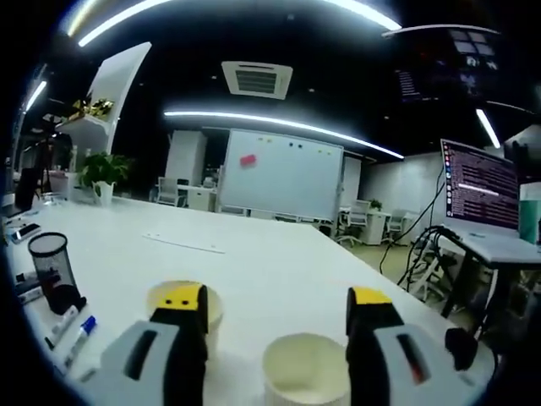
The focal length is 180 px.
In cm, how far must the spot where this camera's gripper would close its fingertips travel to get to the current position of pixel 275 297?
21.1

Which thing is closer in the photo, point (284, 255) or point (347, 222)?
point (284, 255)

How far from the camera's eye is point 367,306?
7.5 centimetres

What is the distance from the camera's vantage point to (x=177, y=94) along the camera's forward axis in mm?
2713

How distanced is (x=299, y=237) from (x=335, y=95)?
2810 millimetres

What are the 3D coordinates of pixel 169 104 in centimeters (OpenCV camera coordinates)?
(-253.7, -230.4, 310.5)

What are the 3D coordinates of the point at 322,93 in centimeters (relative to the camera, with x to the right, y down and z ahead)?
(75.2, -187.7, 256.4)

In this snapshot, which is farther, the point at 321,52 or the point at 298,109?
the point at 298,109

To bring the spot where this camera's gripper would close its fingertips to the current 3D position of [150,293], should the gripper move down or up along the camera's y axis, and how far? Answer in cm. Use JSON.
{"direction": "down", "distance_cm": 2.8}

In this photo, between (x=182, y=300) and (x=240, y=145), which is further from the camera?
(x=240, y=145)

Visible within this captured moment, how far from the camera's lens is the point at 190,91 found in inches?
105.77

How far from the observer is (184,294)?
79 mm

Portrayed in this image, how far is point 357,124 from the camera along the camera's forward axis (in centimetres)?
349.4

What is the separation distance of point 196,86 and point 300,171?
9.251 feet

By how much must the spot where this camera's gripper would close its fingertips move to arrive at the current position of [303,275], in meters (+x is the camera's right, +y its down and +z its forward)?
(0.049, 0.121, 0.281)

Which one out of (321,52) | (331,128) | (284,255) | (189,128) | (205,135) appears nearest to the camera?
(284,255)

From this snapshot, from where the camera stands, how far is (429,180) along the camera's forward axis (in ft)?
11.294

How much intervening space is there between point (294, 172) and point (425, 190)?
4426 mm

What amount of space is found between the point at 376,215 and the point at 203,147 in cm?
574.6

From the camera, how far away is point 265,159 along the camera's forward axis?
1.280 meters

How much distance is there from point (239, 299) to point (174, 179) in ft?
10.822

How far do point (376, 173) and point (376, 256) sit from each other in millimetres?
3900

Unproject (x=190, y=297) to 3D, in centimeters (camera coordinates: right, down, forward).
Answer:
(-4.8, 5.1, 7.9)

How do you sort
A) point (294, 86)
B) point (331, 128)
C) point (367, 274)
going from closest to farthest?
point (367, 274) < point (294, 86) < point (331, 128)

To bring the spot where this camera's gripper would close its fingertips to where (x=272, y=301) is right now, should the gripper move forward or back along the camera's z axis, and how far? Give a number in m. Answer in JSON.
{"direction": "forward", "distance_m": 0.157}

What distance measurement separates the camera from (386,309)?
6.9 cm

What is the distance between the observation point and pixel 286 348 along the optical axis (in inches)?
4.11
